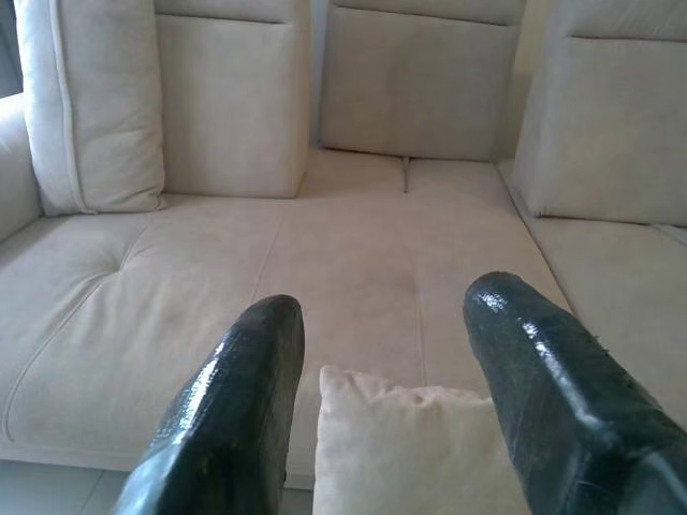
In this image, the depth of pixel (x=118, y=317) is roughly 0.696m.
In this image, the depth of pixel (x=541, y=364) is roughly 0.067m.
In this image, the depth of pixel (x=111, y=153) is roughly 0.871m.
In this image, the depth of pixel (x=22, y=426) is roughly 0.596m.
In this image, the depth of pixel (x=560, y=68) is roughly 0.928m.
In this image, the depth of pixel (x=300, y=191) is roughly 1.047m.
